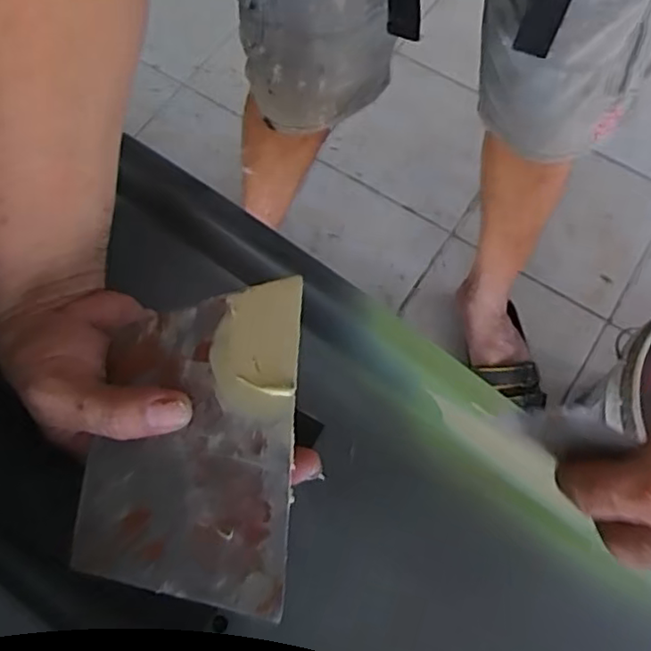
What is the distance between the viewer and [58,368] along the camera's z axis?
0.927ft

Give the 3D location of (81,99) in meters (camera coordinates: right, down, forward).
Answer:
(-0.115, -0.106, 0.298)

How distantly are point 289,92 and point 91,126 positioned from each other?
1.303ft

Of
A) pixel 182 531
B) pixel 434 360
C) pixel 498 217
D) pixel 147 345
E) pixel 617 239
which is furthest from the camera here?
pixel 617 239

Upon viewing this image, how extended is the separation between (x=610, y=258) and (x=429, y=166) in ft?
1.154

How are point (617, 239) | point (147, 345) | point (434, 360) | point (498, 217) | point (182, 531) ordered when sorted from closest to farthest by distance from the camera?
point (182, 531), point (147, 345), point (434, 360), point (498, 217), point (617, 239)

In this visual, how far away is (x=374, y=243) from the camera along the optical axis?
1121 millimetres

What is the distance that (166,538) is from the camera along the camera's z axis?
26.6 cm

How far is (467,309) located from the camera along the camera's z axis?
980 mm

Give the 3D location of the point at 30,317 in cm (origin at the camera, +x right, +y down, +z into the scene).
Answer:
(-14.6, -0.4, 31.4)

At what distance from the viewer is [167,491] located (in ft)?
0.900

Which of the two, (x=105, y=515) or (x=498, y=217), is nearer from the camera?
(x=105, y=515)

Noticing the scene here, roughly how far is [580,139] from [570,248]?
0.496 meters

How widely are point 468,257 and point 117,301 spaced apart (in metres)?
0.844

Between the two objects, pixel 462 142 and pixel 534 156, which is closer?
pixel 534 156

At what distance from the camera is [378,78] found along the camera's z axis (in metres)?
0.717

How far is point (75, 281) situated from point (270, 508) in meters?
0.160

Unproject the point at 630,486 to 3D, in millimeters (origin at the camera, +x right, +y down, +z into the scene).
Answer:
(121, 64, 251)

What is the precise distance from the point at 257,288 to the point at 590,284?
0.905 metres

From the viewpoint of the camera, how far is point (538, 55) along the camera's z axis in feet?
1.840

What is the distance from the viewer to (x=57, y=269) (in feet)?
1.048

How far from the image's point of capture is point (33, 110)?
11.41 inches

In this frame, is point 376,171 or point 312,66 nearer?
point 312,66
